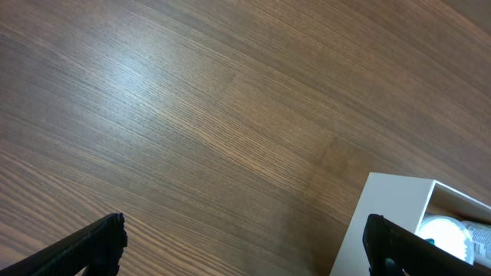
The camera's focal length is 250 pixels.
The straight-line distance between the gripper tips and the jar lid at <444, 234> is 29.1cm.
